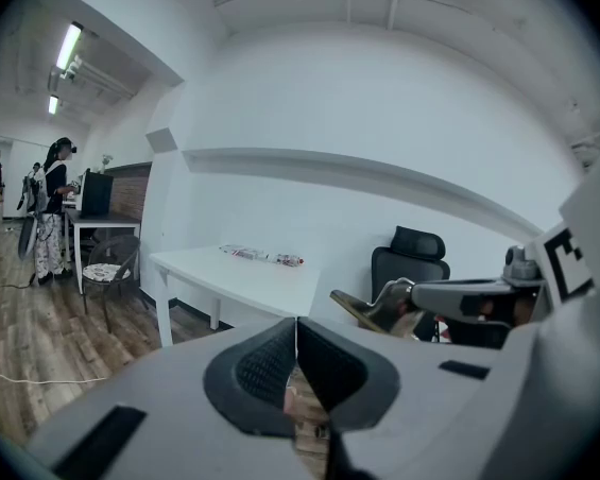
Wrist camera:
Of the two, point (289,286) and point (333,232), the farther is point (333,232).
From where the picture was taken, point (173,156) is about 106.7 cm away.
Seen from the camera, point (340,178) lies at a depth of 101.3 cm.
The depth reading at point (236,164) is 115.3 cm.
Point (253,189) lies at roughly 113.5 cm from the camera.
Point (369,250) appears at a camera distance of 100.5 cm.
